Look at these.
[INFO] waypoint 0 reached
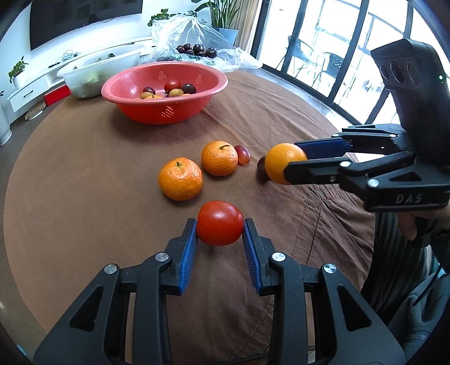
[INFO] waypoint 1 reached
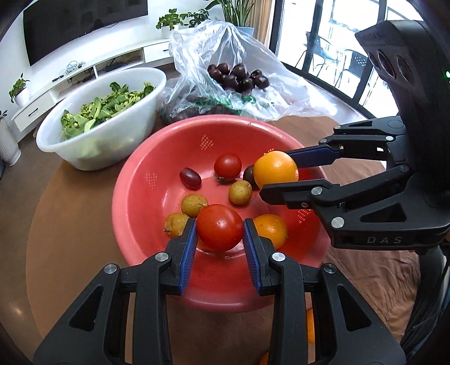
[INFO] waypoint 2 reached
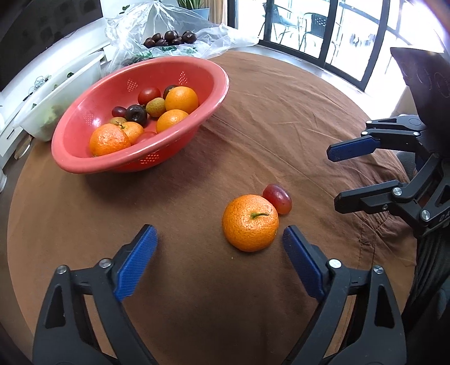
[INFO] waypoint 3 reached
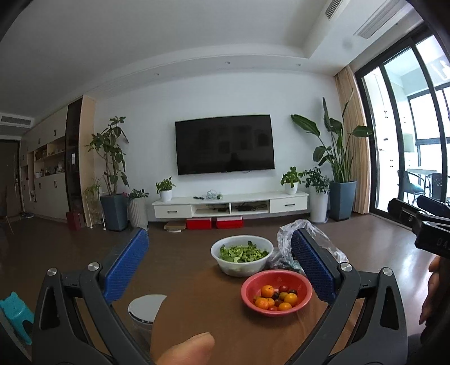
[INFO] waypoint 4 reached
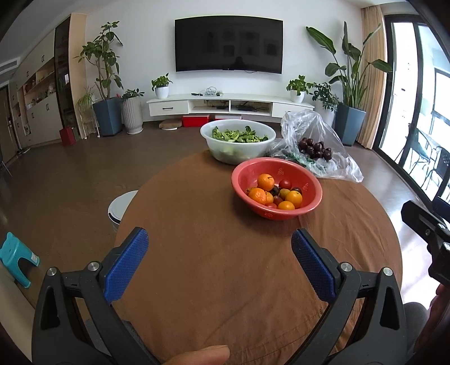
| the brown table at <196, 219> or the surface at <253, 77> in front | The brown table at <196, 219>. |
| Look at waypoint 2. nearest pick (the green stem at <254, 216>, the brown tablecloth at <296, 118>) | The green stem. |
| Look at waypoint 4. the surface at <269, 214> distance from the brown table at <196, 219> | 5 inches. |
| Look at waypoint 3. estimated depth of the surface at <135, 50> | 72 inches. |
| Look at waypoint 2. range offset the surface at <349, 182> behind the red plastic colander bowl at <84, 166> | 2 inches. |
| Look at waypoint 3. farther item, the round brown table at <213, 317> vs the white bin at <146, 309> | The white bin. |
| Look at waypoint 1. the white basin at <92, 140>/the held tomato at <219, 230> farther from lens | The white basin. |
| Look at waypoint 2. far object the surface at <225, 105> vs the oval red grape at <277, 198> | The surface at <225, 105>. |
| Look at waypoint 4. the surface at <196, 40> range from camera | 64 inches. |
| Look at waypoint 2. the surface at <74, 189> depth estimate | 6 inches. |
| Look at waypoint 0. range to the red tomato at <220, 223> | 4 inches. |
